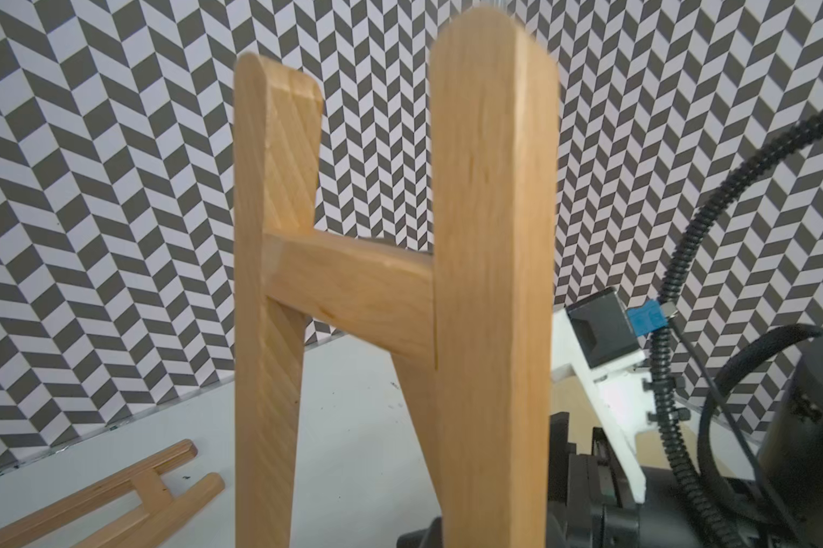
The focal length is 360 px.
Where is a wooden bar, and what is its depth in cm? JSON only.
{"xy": [493, 71], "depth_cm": 5.5}
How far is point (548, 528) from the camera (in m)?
0.086
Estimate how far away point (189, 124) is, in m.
0.427
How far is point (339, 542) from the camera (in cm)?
35.4
